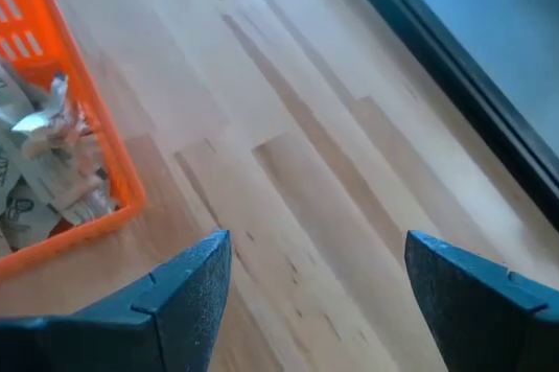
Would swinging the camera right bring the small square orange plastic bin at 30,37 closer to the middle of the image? No.
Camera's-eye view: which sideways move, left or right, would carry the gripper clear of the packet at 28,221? Right.
